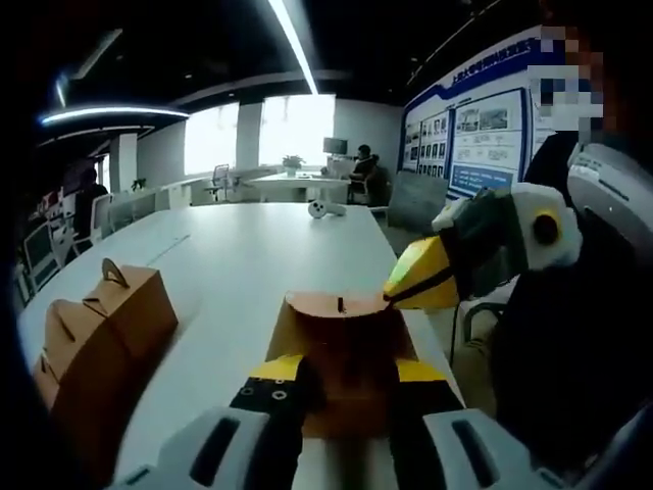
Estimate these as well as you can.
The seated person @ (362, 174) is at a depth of 3.50 meters.
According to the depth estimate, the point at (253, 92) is 3.09 meters from the camera.
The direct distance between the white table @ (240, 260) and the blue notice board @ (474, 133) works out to 2.12 meters.
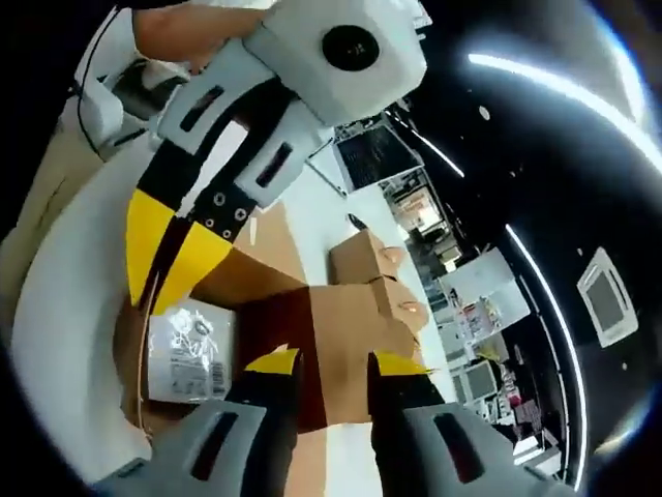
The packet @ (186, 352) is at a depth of 0.11 meters.
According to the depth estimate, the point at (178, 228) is 0.07 meters from the camera.
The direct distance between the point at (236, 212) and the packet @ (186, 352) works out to 0.11 meters.
